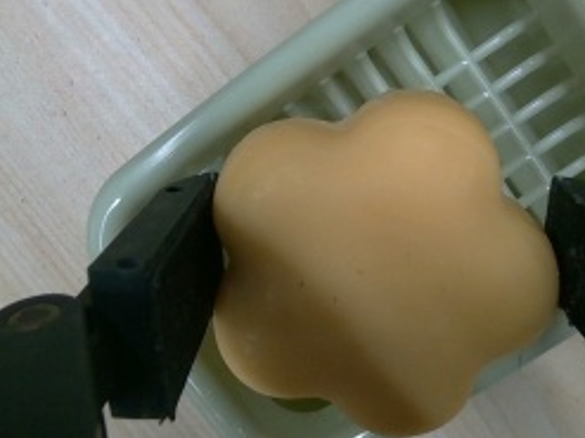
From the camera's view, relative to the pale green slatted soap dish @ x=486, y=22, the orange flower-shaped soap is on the left.
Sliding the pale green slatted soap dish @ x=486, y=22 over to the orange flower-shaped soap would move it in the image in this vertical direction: down.
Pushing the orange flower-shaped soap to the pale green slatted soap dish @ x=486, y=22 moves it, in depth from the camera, farther
